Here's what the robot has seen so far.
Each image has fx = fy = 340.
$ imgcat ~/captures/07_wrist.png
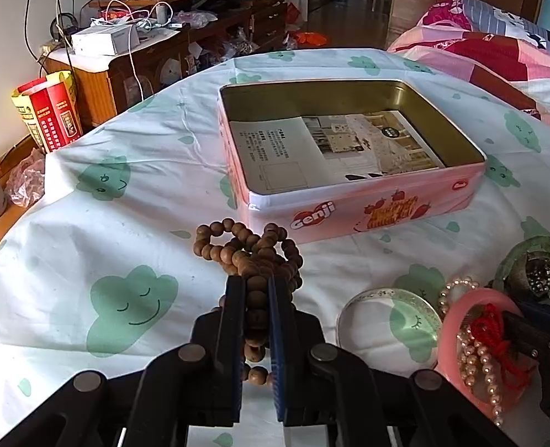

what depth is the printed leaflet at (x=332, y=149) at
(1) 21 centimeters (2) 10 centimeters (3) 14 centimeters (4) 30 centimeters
(4)

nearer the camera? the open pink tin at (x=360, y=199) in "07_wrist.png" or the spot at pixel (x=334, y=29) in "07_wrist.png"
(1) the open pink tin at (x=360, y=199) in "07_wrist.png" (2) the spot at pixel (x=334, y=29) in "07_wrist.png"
(1)

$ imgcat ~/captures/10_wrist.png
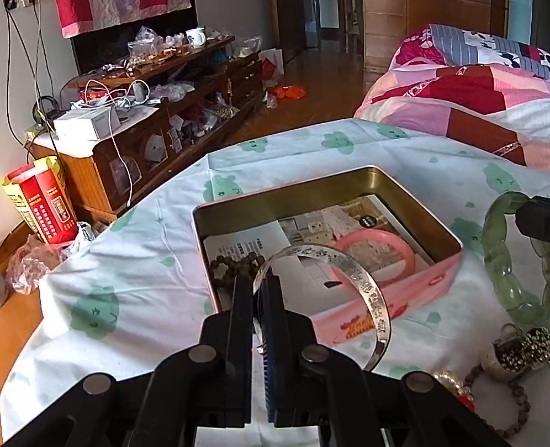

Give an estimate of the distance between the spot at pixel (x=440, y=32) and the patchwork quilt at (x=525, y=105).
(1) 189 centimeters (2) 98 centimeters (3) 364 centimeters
(2)

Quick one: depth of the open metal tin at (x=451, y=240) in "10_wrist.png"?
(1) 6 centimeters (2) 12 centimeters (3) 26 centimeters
(3)

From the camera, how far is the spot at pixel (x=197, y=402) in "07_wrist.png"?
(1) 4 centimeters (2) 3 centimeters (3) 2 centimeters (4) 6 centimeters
(4)

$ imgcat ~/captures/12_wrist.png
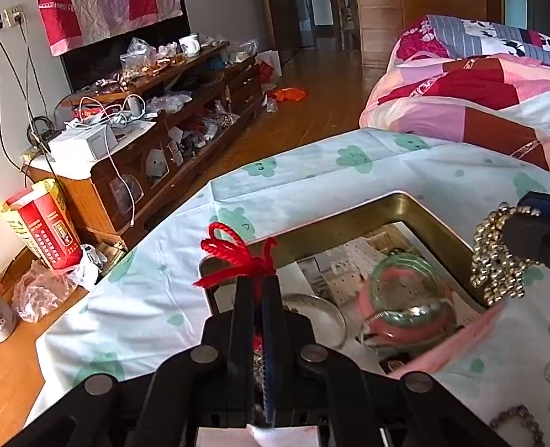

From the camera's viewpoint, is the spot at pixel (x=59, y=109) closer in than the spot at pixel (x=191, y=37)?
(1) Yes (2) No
(1)

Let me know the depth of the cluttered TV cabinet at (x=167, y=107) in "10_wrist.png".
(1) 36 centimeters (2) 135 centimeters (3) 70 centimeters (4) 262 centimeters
(2)

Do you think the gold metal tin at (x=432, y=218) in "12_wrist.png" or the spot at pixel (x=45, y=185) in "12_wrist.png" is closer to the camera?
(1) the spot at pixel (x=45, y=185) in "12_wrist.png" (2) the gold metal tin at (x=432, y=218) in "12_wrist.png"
(2)

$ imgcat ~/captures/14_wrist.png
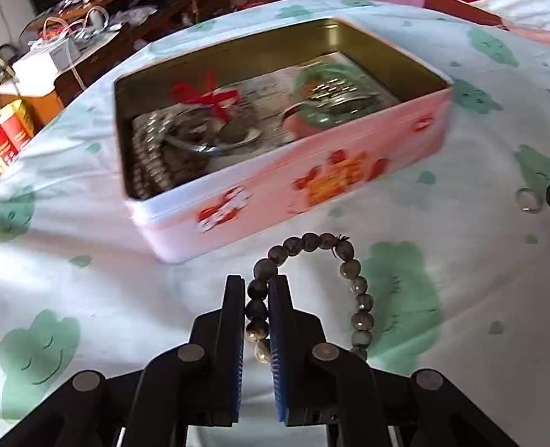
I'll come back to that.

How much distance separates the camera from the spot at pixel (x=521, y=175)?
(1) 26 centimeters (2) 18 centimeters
(2)

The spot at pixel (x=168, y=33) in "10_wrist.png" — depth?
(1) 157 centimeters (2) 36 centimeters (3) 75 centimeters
(1)

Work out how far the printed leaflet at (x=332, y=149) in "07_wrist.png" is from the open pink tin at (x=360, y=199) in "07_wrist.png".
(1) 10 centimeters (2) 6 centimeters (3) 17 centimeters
(1)

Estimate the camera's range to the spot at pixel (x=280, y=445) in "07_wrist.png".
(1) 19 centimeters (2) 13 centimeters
(2)

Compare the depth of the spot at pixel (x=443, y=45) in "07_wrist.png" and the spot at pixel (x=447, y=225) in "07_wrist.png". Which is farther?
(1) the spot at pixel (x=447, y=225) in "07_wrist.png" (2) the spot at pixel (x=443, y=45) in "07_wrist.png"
(2)

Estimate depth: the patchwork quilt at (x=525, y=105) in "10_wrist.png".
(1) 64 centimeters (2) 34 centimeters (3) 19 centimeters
(1)

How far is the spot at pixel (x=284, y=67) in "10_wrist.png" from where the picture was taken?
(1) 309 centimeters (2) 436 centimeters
(1)

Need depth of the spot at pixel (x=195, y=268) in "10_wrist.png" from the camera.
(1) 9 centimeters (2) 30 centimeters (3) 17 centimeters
(2)

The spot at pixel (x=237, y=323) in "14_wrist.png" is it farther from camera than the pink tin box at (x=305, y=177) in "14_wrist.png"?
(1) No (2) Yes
(1)

